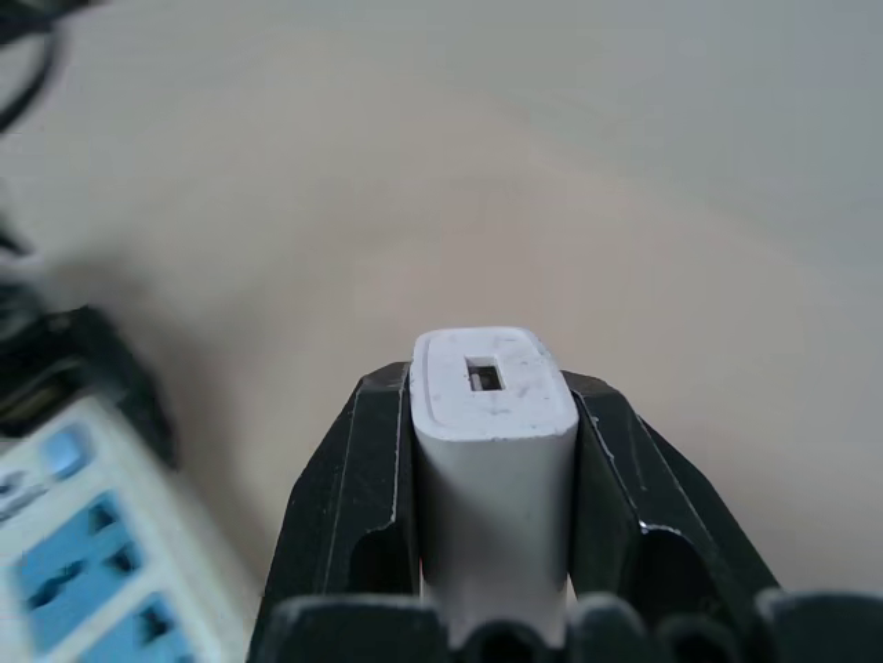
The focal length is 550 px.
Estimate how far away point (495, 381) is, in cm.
8.2
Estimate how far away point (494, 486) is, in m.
0.070
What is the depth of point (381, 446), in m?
0.068
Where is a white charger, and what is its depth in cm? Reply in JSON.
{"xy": [494, 417], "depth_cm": 7.2}
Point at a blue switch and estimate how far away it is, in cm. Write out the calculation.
Location: (65, 448)
Endpoints: (45, 464), (88, 440)
Size in pixels = sqrt((88 - 45)^2 + (464 - 440)^2) = 49 px
Physical size ≈ 1.6 cm
Depth = focal length * physical size / size in pixels = 550 * 1.6 / 49 = 18.0 cm
